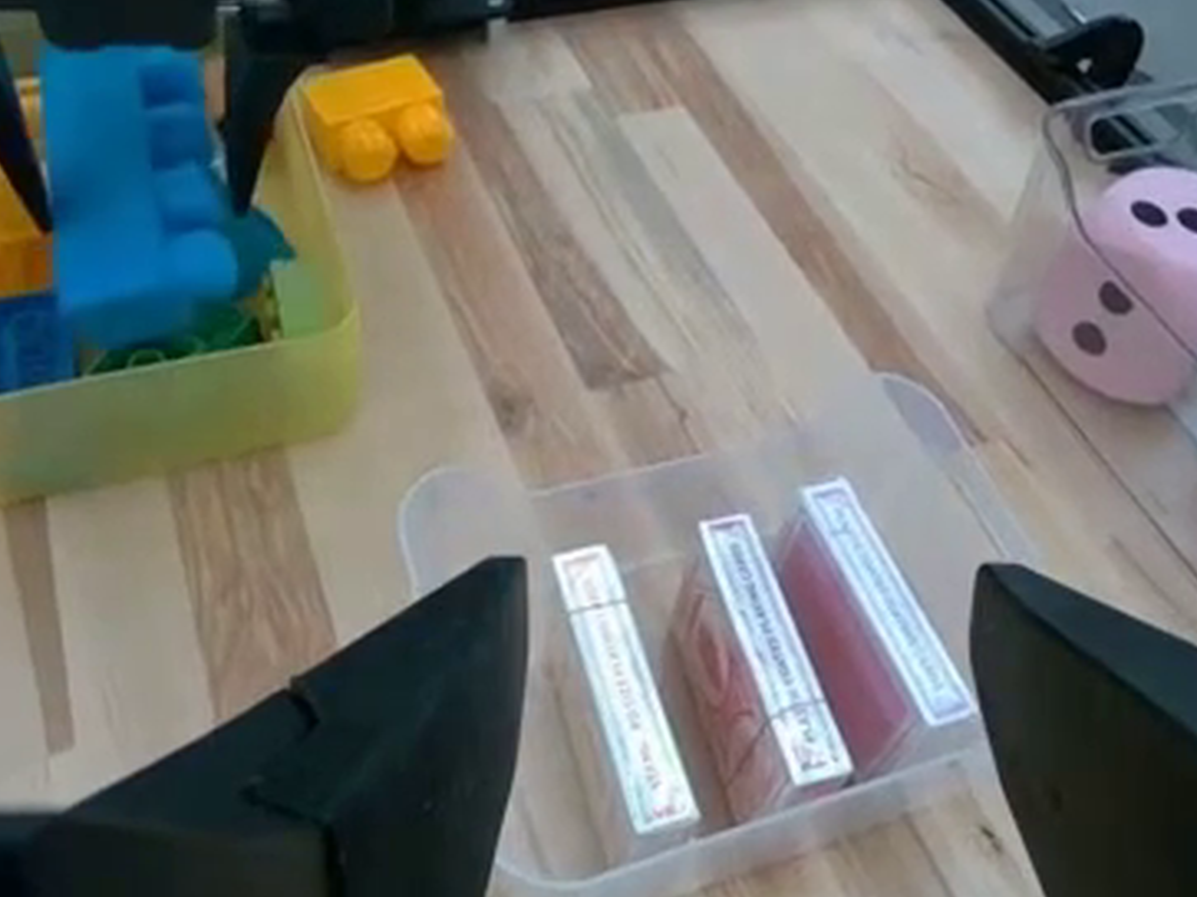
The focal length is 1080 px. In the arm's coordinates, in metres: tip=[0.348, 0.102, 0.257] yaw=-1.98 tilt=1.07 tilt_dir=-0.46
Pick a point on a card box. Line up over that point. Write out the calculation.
Card box: at (720, 661)
Going straight down, the gripper lands: below the picture
Gap right in the picture ≈ 0.031 m
Gap up in the picture ≈ 0.112 m
Picture right, in the arm's axes = (cos(yaw), sin(yaw)) = (cos(-1.98), sin(-1.98)) = (-0.398, -0.917)
Picture up, in the arm's axes = (-sin(yaw), cos(yaw)) = (0.917, -0.398)
Move = gap right * picture right + gap up * picture up = 0.031 * (-0.398, -0.917) + 0.112 * (0.917, -0.398) = (0.090, -0.073) m
Target = tip + move = (0.348, 0.102) + (0.090, -0.073) = (0.438, 0.029) m
Distance to move = sqrt(0.090^2 + (-0.073)^2) = 0.116 m
Lined up already (within 0.02 m)? 0.116 >= 0.02, so no
